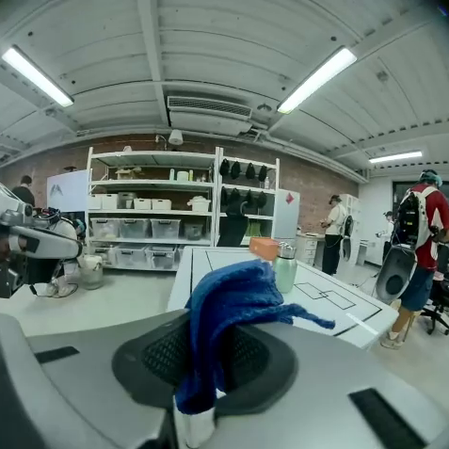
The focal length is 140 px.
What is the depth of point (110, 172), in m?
2.275
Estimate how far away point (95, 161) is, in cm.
213.0
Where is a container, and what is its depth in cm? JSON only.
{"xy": [163, 228], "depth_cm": 203.5}
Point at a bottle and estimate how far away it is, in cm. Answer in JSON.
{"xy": [284, 264], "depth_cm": 36.4}
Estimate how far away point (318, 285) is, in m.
0.403
